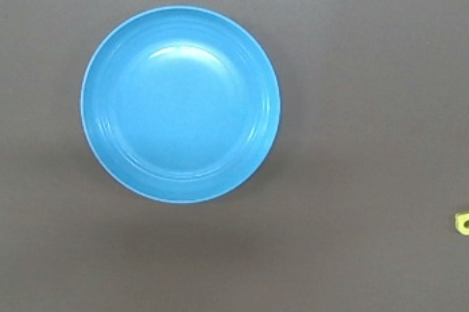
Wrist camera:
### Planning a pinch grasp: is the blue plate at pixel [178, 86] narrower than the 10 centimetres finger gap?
No.

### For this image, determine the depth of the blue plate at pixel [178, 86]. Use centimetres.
53.0 centimetres.

